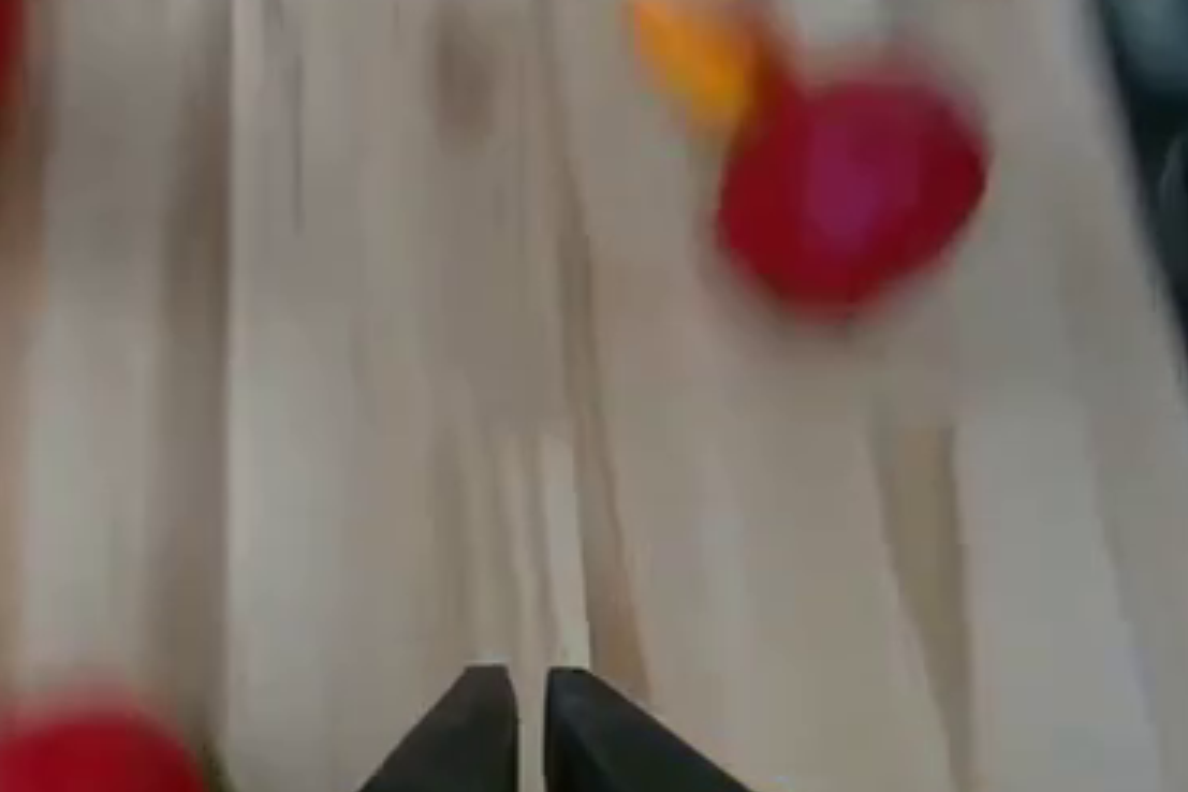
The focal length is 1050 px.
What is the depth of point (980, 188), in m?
0.264
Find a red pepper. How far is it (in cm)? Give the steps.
Position in the image: (854, 188)
Edges: (756, 113), (934, 256)
Apparent size = √((934 − 756)² + (256 − 113)²) = 228 px
Actual size ≈ 5.9 cm
Depth = focal length × actual size ÷ apparent size = 1050 × 5.9 ÷ 228 = 27.2 cm
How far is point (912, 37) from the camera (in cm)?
35.5
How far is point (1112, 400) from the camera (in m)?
0.330
